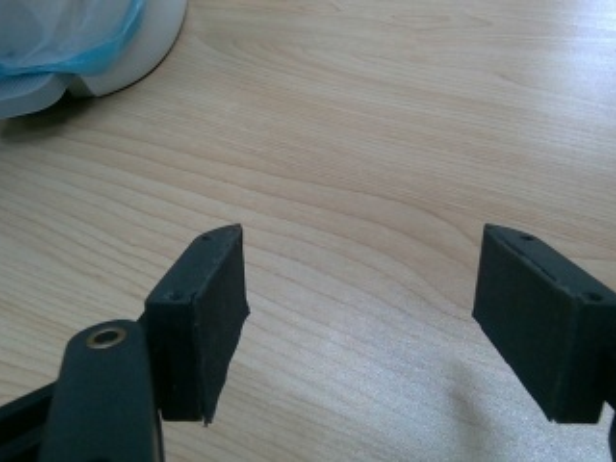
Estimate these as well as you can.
Is it the case that the surface at (491, 191) is closer to the camera than the surface at (572, 318)?
Answer:
No.
Now determine: the surface at (158, 337) or the surface at (16, 364), which is farther from the camera? Tell me briefly.
Answer:
Probably the surface at (16, 364).
I'd like to know how much farther the surface at (407, 154) is than the surface at (137, 382) from where the camera is. Answer in a sentence.
Answer:
I'd say 13.0 cm.
How far from the camera would you say the surface at (407, 412) is? Tell me briefly.
Answer:
Close to 12.4 cm.
How far is the surface at (572, 318) to the surface at (16, 364)? Tell me briefly.
Answer:
18.1 cm
